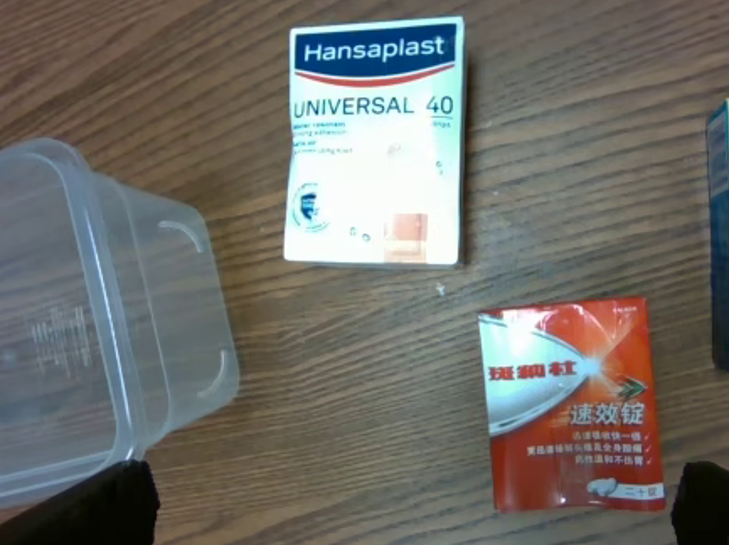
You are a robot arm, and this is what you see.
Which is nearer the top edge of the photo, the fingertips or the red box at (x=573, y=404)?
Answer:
the red box at (x=573, y=404)
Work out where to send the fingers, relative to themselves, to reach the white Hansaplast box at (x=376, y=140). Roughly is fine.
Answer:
left by 1 cm / up by 3 cm / forward by 17 cm
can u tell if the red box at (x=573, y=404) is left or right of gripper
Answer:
right
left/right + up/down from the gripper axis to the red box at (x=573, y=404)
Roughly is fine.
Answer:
right by 7 cm / down by 7 cm
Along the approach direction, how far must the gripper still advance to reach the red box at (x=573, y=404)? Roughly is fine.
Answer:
12 cm
